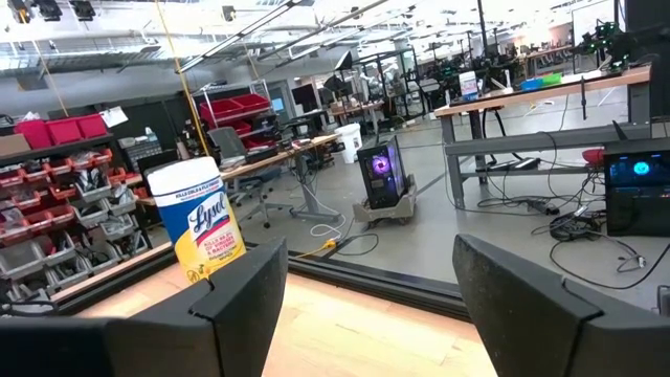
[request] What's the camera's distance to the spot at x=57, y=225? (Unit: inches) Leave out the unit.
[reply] 72.1
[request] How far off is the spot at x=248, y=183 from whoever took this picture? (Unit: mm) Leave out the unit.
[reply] 3536
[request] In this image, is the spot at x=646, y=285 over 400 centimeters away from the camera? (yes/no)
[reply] no
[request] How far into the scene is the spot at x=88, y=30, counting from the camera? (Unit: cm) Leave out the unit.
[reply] 364.0
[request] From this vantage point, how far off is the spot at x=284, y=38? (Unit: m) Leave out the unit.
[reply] 4.758
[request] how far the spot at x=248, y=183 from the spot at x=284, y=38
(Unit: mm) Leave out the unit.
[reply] 2402
